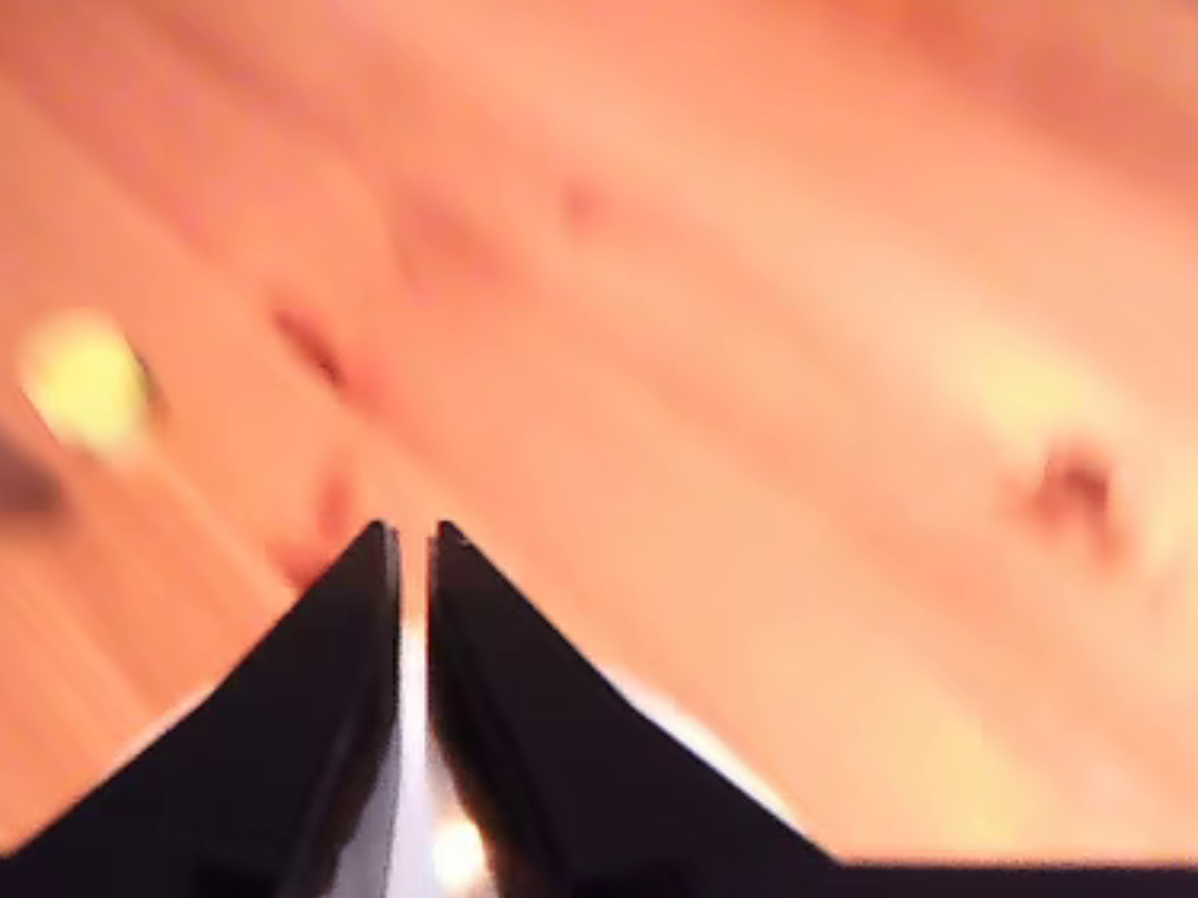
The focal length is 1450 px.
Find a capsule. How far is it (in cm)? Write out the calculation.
Pixel: (84, 378)
Edge pixels: (46, 422), (135, 355)
Apparent span = √((135 − 46)² + (422 − 355)²) = 111 px
Real span ≈ 3.3 cm
Distance = focal length × real span / apparent span = 1450 × 3.3 / 111 = 43.1 cm
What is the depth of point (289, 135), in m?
0.489
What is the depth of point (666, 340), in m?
0.420
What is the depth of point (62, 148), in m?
0.505
